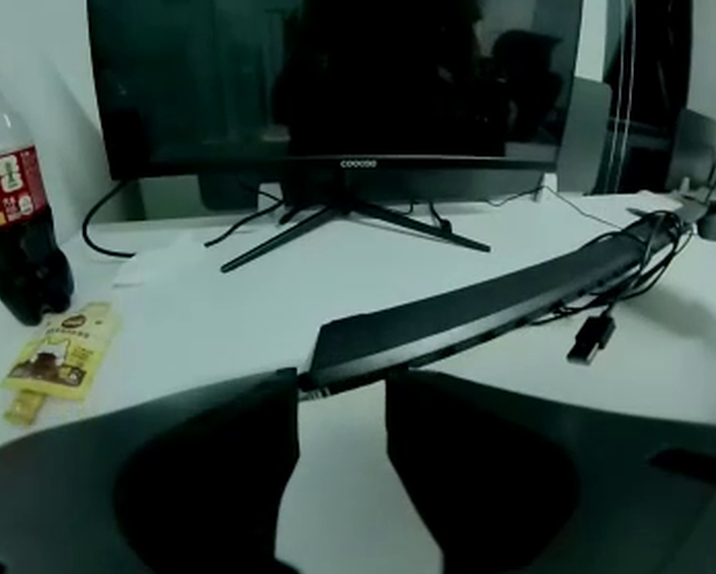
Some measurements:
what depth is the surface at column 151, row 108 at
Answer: Somewhere near 27.0 cm.
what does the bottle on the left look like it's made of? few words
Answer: Clear plastic
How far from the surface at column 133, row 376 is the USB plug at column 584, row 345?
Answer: Best guess: 37.0 cm.
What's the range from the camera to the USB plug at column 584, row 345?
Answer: Estimated at 24.7 cm.
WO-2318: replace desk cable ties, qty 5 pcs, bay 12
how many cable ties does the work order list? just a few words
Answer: 5 pcs
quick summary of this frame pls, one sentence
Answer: A gripper's dark jaws face a white desk with a black monitor, a long black keyboard-like item with a bundled cable, a bottle of dark soda and a yellow snack packet.
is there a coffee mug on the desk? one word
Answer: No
